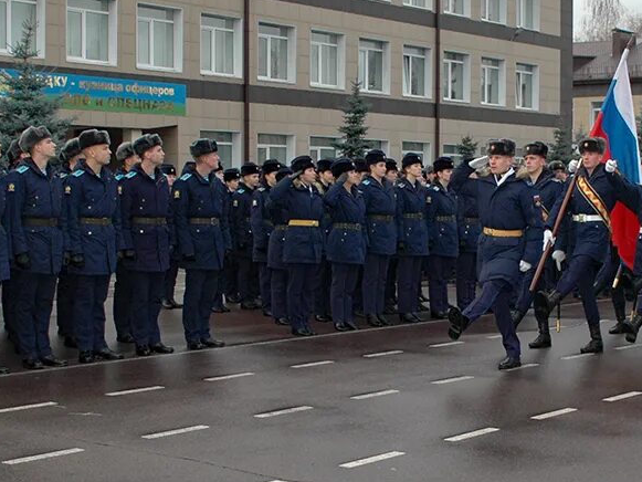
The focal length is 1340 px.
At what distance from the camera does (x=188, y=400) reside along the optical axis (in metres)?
10.6

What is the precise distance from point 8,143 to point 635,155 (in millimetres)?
10987

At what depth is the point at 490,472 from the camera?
7.98 m

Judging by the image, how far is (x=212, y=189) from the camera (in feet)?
47.6

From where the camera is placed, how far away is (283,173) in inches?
676

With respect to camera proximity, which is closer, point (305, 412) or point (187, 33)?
point (305, 412)

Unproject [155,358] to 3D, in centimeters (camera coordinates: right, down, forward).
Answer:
(-161, 115, 1328)

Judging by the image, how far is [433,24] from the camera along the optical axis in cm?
4302

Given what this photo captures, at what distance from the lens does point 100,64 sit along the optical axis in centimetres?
3305

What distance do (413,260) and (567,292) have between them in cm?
449

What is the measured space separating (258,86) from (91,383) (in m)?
26.1

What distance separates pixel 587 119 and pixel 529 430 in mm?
69609

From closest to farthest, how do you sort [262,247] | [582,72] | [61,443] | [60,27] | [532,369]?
[61,443], [532,369], [262,247], [60,27], [582,72]

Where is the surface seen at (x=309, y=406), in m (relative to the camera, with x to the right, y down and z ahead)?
(-0.08, 1.27, 10.40)

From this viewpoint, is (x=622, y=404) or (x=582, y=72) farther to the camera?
(x=582, y=72)

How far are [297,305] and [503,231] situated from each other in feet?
11.2

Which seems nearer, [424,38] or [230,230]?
[230,230]

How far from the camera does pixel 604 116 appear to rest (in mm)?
15428

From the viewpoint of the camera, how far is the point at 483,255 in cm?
1290

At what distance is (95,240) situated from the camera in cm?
1296

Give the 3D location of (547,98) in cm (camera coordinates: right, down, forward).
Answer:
(824, -518, 4854)

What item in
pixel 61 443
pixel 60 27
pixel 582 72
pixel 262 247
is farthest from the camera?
pixel 582 72

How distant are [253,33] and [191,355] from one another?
24.5 m
